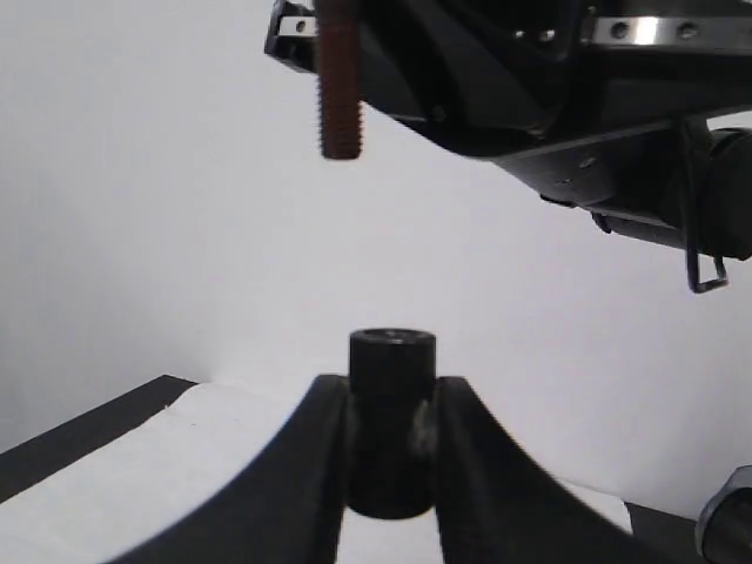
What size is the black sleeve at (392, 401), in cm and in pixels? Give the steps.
True size ≈ 3.3 cm
Endpoints: (392, 328), (392, 518)
Size in pixels = 518 - 328 = 190 px
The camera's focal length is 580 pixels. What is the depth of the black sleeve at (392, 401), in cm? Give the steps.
Distance = focal length * true size / size in pixels = 580 * 3.3 / 190 = 10.1 cm
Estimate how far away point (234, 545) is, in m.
0.063
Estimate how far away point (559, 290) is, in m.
0.693
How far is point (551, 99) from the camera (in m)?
0.139
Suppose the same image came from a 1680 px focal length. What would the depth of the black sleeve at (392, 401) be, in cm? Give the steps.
Distance = focal length * true size / size in pixels = 1680 * 3.3 / 190 = 29.2 cm
